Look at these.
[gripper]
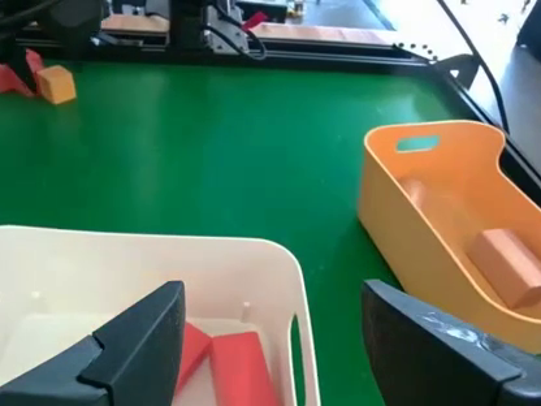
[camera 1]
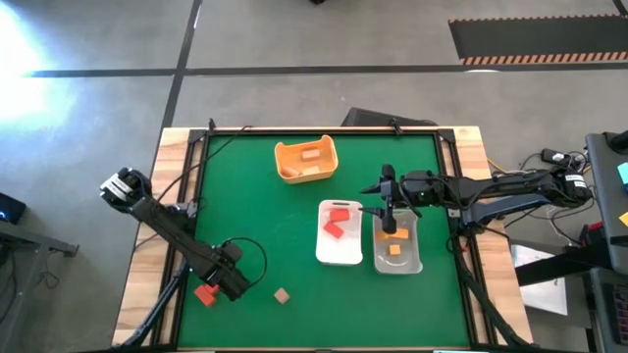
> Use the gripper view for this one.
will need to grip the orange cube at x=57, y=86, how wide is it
roughly 0.039 m
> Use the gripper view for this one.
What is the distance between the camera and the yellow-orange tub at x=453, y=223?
roughly 0.391 m
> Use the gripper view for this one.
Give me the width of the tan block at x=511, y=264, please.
roughly 0.038 m
